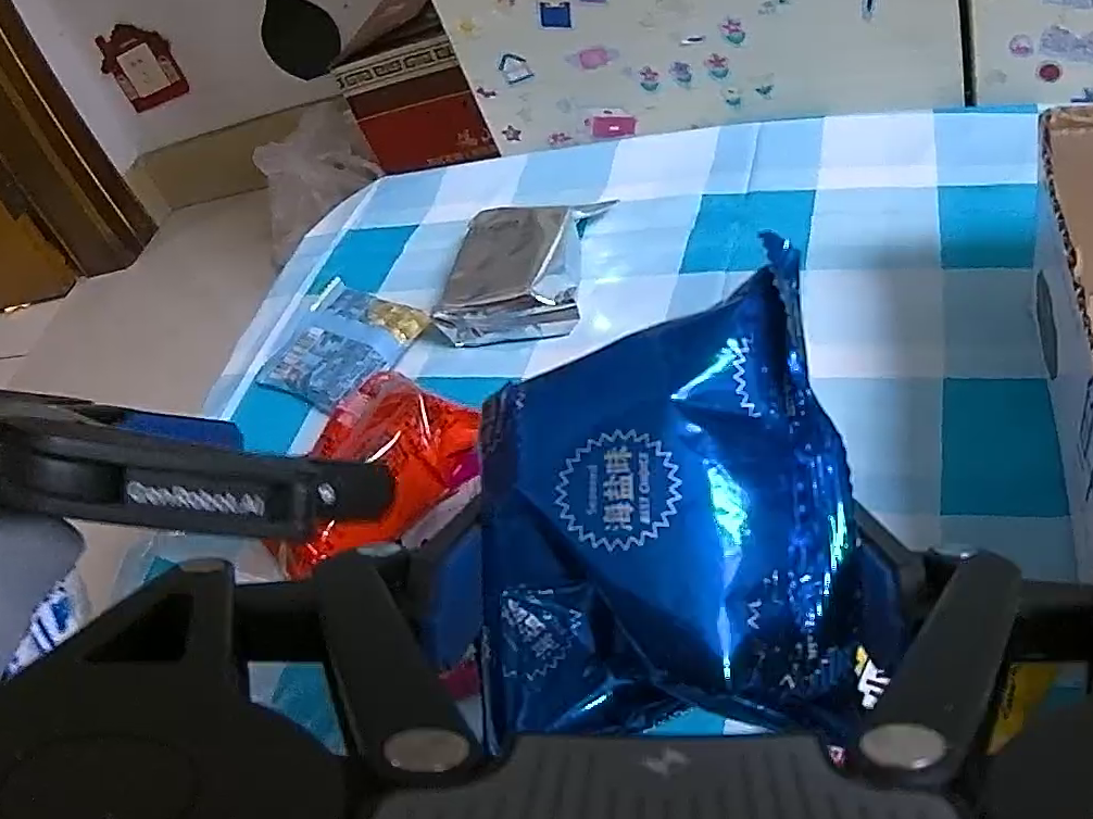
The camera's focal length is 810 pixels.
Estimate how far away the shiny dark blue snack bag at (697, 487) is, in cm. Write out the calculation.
Real span: about 5.6 cm
Endpoints: (482, 489), (852, 486)
Apparent span = sqrt((852 - 482)^2 + (489 - 486)^2) = 370 px
Depth = focal length * real span / apparent span = 810 * 5.6 / 370 = 12.3 cm
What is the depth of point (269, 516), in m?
0.182
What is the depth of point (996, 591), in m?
0.081
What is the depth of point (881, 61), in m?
0.375
